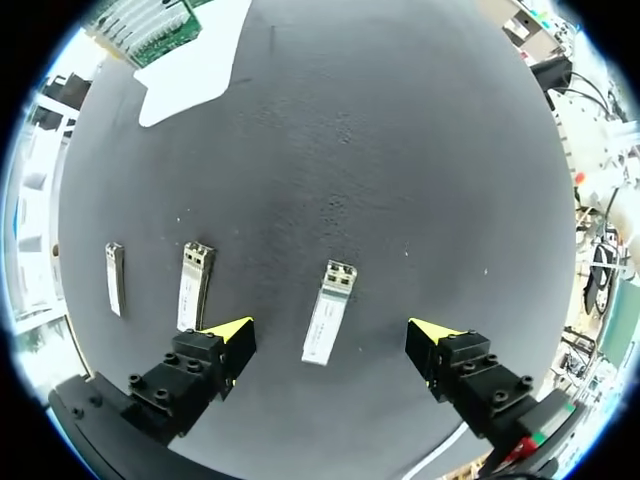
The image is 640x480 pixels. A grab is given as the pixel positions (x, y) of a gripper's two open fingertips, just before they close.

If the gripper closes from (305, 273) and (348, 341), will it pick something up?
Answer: No

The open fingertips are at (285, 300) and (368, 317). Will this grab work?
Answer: Yes

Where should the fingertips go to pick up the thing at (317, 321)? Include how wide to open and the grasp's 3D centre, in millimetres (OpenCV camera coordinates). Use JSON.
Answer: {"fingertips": [[291, 306], [360, 323]], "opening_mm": 37, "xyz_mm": [-2, 36, 104]}

